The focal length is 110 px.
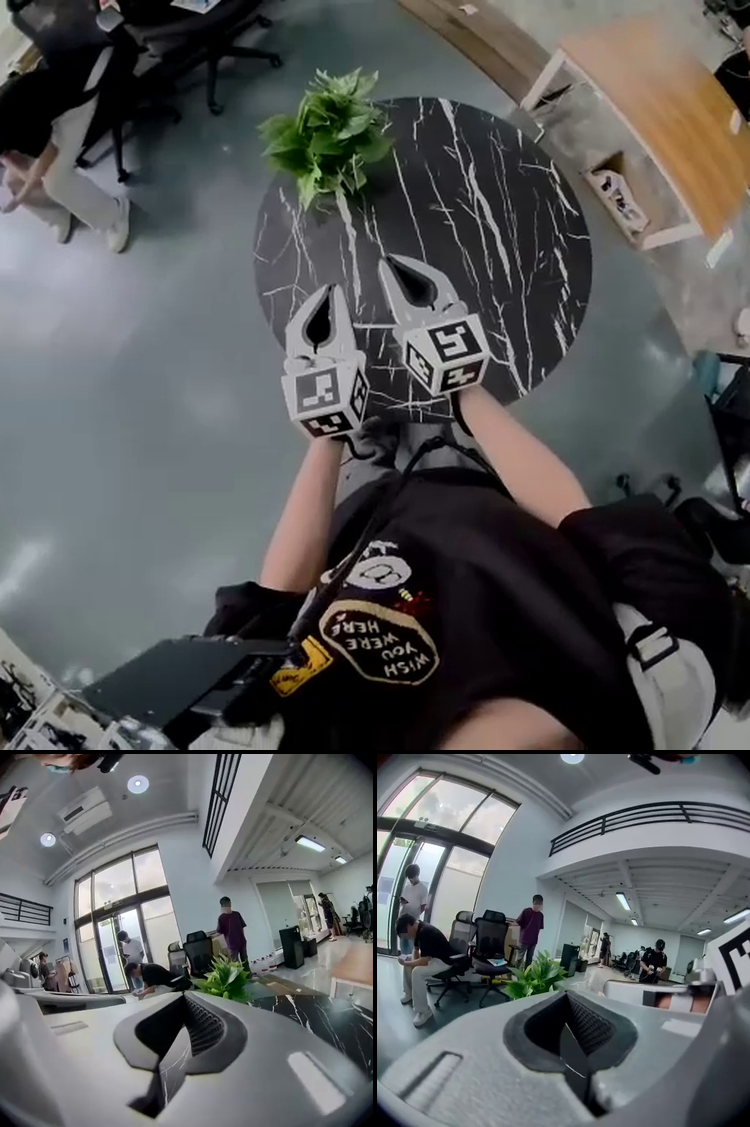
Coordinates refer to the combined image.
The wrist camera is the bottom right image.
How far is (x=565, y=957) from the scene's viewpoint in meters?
3.532

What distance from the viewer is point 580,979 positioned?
11.402 ft

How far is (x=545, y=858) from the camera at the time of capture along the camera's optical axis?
2.549 metres

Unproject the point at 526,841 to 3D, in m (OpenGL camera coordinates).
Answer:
(-0.920, 2.422, -2.086)

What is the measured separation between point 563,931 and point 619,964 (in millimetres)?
3461

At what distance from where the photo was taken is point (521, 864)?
2.199m

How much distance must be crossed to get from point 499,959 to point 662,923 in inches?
241.55

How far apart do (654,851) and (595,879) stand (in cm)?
175.2

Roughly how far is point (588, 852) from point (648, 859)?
103.9 centimetres

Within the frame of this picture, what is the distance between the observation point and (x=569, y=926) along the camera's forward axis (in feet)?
12.869

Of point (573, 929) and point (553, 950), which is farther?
point (573, 929)

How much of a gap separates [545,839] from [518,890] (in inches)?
67.33

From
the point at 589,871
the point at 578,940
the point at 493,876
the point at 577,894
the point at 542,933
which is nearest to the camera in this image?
the point at 493,876

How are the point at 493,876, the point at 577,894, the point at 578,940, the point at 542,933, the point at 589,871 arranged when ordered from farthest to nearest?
the point at 578,940 > the point at 577,894 > the point at 542,933 > the point at 589,871 > the point at 493,876

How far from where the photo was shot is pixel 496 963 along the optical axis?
1.341m

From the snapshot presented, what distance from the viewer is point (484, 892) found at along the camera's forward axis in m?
1.863

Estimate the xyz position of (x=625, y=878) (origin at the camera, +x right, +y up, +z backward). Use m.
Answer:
(1.210, 1.219, -1.795)

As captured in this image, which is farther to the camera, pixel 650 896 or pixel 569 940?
pixel 569 940

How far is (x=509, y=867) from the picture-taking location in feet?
6.703

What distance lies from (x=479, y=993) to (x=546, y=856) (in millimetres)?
3414

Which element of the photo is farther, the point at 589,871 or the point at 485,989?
the point at 589,871

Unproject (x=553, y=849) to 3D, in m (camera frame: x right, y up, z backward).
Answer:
(-0.281, 2.480, -2.465)

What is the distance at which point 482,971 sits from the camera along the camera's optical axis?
112.5cm
